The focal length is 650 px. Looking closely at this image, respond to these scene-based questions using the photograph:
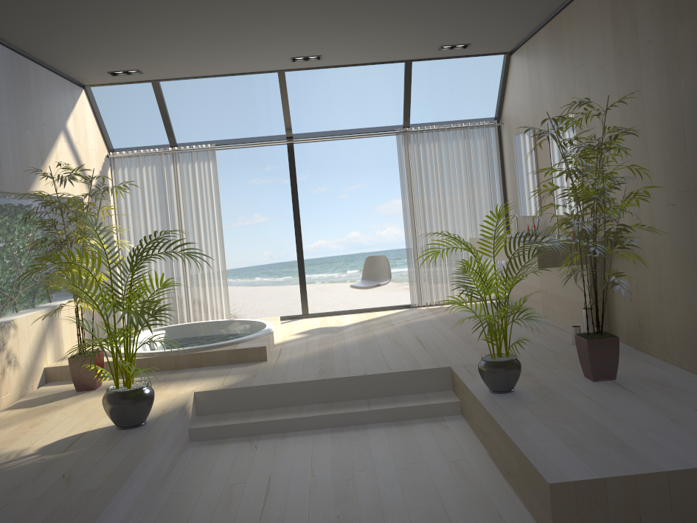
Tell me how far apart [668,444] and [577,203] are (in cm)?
156

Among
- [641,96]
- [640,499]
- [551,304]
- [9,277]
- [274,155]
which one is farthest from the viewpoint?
[274,155]

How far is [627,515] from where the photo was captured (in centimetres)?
270

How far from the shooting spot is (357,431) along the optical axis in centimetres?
433

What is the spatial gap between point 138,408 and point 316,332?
292 cm

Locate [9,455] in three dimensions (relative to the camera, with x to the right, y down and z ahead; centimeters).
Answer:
(-185, 106, 366)

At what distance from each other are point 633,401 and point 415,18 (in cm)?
347

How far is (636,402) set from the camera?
358 centimetres

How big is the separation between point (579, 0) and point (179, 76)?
3.97m

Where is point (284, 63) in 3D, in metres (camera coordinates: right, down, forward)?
(-0.66, -2.02, 6.58)

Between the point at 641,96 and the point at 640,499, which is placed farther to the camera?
the point at 641,96

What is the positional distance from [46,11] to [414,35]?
122 inches

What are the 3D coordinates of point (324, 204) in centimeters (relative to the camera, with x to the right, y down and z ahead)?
(-65, -156, 1786)

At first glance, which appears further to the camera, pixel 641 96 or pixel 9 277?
pixel 9 277

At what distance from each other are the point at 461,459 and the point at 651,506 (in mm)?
1176

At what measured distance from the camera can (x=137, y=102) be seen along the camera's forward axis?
16400 millimetres

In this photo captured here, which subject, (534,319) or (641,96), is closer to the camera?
(534,319)

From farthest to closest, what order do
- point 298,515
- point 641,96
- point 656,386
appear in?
1. point 641,96
2. point 656,386
3. point 298,515

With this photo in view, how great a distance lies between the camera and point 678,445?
2.94 meters

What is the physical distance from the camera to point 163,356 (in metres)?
5.47

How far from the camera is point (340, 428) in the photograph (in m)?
4.42

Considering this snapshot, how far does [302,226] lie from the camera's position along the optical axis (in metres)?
17.9

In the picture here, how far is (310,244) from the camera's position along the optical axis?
17.9 meters
